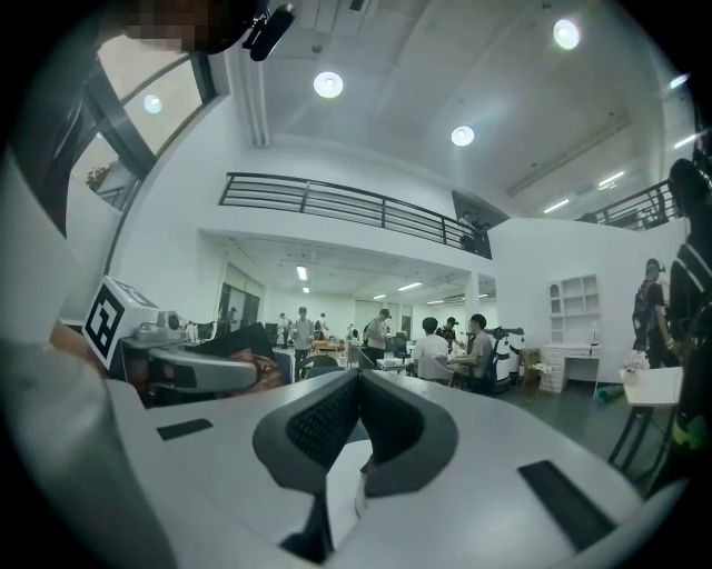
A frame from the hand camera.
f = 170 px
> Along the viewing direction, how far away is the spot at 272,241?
3.36 meters.
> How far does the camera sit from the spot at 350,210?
3.30 meters.
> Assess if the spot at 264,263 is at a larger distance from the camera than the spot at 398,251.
Yes.
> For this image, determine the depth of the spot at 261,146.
3.22 meters.
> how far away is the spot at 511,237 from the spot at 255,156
6.89 meters.
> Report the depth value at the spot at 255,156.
3.14 meters.
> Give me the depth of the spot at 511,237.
3.47 meters.
